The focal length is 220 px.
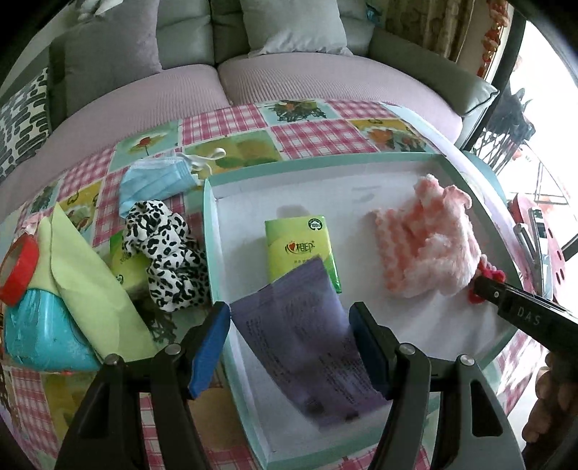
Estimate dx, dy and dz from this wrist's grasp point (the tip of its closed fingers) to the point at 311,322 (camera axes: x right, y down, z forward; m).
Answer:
(0.011, 0.000, -0.030)

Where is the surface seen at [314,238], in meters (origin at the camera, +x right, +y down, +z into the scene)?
(0.019, -0.007, 0.159)

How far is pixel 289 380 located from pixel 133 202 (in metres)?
0.210

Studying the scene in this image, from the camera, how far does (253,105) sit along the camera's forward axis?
0.307 meters

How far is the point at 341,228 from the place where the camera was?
0.192 meters

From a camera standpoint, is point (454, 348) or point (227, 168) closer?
point (454, 348)

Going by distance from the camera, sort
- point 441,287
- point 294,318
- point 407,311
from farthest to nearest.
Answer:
point 407,311, point 441,287, point 294,318

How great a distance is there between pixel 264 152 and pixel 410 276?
0.206 m

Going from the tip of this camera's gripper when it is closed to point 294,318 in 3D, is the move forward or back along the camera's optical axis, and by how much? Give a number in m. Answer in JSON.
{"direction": "back", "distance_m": 0.029}

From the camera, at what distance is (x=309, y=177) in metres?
0.213

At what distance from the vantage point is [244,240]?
0.604ft

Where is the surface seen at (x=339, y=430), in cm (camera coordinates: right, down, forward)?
(3.6, 12.8, 11.5)

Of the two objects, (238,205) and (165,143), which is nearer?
(238,205)

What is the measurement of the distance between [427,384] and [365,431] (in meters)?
0.107

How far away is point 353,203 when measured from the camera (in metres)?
0.206

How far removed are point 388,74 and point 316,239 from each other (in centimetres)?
74.6

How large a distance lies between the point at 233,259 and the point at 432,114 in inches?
28.22

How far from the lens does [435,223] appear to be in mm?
153

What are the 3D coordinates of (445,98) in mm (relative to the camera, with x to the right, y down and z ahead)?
(575, -551, 514)

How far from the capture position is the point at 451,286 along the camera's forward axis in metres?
0.126

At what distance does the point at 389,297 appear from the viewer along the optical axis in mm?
163

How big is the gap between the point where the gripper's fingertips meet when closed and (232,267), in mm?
64

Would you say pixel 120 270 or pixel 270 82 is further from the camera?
pixel 270 82

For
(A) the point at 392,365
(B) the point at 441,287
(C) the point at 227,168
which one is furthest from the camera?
(C) the point at 227,168

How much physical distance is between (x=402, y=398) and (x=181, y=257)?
14.8cm

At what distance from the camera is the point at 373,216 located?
0.196 m

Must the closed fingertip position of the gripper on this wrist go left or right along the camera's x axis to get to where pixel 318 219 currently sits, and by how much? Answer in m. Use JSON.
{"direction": "right", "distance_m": 0.023}
